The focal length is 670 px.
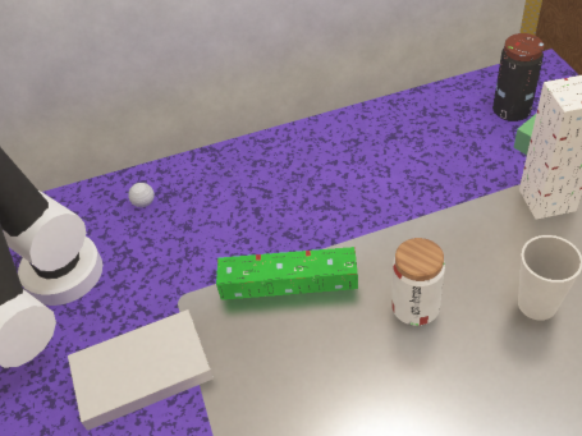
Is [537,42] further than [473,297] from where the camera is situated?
Yes

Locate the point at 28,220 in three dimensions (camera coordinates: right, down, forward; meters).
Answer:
(-0.336, 0.003, 0.882)

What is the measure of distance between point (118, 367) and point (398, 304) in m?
0.372

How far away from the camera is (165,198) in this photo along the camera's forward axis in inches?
43.65

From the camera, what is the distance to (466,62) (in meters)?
1.407

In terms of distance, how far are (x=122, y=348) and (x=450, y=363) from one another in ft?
1.412

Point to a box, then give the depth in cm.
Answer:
(137, 370), 87.3 cm

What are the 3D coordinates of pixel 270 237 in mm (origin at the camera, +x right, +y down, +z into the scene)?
(-31, 29, 1033)

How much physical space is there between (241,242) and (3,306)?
13.61 inches

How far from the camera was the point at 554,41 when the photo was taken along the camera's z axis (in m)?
1.820

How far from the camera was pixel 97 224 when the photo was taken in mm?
1085

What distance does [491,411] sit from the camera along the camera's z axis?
0.813 meters

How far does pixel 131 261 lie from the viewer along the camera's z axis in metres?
1.028

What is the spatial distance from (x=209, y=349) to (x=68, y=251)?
0.237m

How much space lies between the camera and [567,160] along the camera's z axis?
3.006ft

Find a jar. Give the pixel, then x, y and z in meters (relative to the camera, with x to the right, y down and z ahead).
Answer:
(518, 77), at (0.371, -0.229, 1.077)

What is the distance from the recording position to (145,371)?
0.871m
